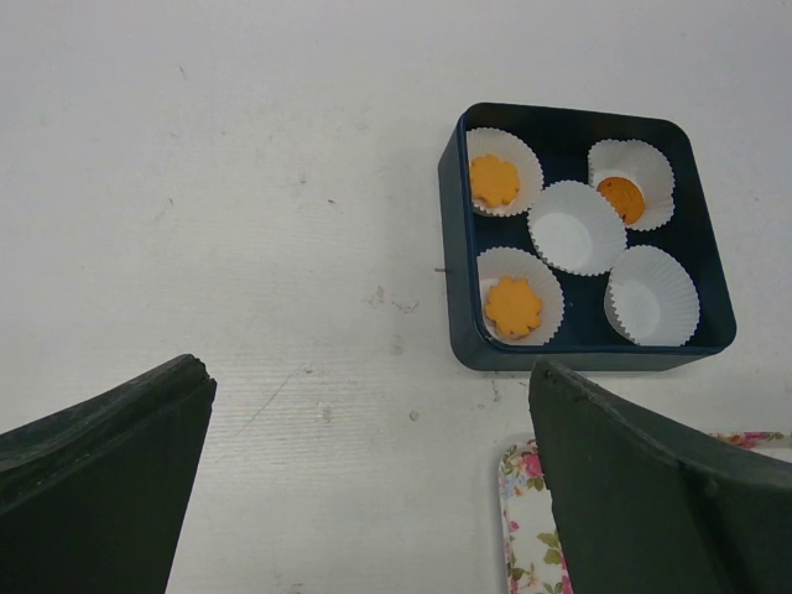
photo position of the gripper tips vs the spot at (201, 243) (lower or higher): lower
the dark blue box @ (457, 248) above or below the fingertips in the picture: above
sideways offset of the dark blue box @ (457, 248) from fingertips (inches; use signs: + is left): -2
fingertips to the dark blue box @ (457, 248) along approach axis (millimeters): 185
